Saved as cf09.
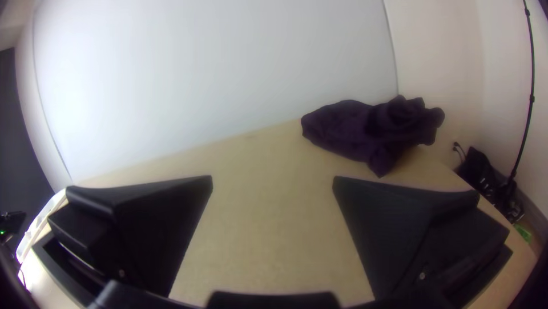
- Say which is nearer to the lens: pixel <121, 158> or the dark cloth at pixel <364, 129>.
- The dark cloth at pixel <364, 129>.
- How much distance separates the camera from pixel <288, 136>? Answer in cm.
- Roughly 47.0 centimetres.
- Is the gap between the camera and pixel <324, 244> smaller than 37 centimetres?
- Yes.
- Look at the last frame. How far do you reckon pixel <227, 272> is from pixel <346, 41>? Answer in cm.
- Roughly 71.3 centimetres.
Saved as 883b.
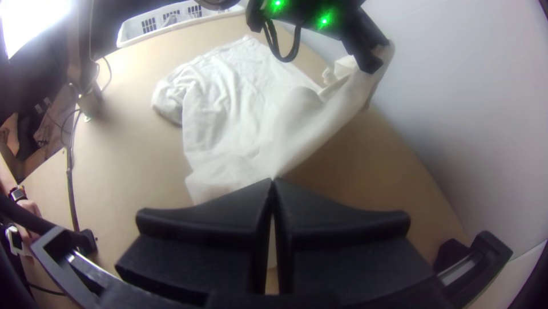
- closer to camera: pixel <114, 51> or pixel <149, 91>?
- Pixel <149, 91>.
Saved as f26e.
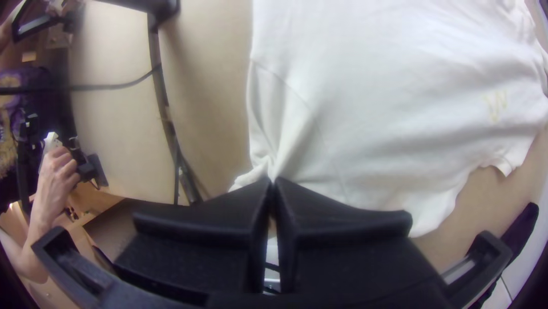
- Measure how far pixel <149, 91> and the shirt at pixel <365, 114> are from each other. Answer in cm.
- Roughly 23.9 centimetres.
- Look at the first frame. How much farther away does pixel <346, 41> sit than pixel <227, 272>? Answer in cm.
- Roughly 42.8 centimetres.
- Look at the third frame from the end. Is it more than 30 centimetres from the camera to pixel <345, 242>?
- No.
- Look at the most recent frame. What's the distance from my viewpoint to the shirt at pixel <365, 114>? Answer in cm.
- Roughly 14.0 centimetres.
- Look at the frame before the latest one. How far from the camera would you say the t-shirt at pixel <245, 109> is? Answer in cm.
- Roughly 41.2 centimetres.
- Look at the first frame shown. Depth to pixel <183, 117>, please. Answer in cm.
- Roughly 63.9 centimetres.
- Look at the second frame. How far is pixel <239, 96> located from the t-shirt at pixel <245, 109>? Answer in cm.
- Roughly 3.9 centimetres.
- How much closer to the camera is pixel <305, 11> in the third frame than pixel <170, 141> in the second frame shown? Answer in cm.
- 20.1 centimetres.
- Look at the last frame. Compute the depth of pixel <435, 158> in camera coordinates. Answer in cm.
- Roughly 12.9 centimetres.
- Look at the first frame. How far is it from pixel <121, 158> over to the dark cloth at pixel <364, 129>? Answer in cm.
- Roughly 91.2 centimetres.
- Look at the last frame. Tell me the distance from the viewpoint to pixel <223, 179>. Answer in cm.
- Roughly 20.6 centimetres.
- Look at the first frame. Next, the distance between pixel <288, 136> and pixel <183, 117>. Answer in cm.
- Roughly 39.4 centimetres.
